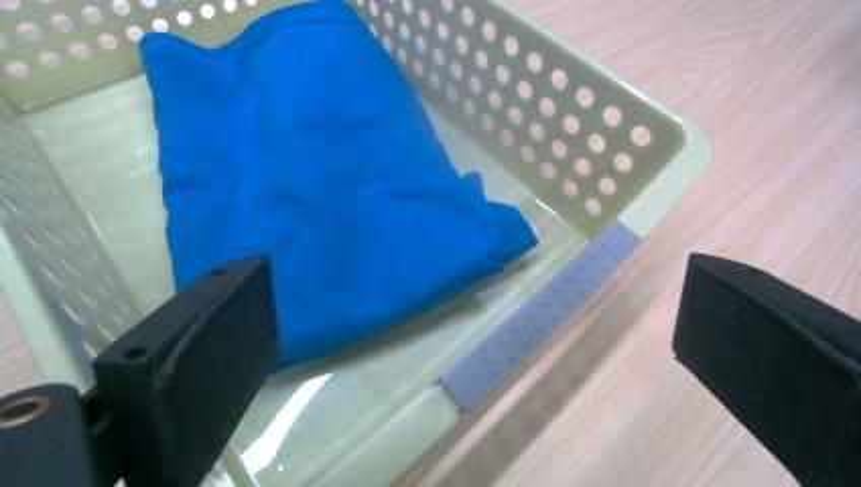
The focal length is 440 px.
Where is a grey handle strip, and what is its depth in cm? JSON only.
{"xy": [539, 315], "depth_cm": 11.9}
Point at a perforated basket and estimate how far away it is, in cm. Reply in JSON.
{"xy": [569, 112], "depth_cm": 20.5}
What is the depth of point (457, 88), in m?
0.253
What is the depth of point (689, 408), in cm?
19.4
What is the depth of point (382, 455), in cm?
9.7
